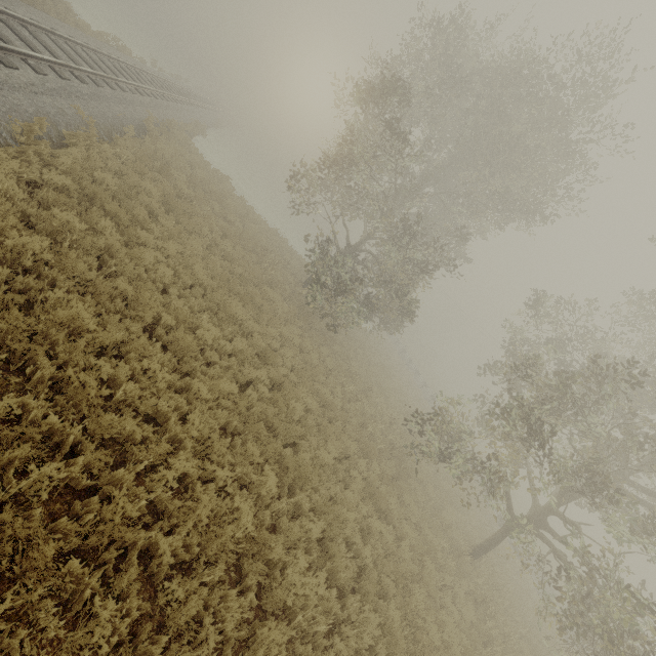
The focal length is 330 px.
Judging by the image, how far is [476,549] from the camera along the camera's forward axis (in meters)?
14.0

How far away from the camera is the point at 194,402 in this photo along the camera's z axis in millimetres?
6875

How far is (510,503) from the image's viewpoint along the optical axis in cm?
1344

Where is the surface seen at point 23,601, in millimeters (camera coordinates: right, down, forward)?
(-3041, 2725, 3271)

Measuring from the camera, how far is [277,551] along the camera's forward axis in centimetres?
560

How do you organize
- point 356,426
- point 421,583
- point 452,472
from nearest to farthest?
point 421,583, point 452,472, point 356,426

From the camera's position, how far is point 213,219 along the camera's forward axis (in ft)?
46.7

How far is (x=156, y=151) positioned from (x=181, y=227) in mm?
6391

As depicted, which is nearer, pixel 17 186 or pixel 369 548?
pixel 17 186

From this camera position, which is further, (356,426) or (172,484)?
(356,426)

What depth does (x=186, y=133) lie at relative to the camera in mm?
23000

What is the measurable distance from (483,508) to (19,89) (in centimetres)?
2829

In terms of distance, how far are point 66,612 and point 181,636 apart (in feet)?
4.93

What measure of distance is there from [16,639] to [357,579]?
656 cm

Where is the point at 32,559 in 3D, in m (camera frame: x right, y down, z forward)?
(-2.99, 2.34, 3.32)

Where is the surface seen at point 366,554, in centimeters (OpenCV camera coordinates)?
(93, 548, 795)

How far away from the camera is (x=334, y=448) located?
33.5 feet

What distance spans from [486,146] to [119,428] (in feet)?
57.6

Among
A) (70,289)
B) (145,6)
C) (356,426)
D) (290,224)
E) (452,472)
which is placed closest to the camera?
(70,289)
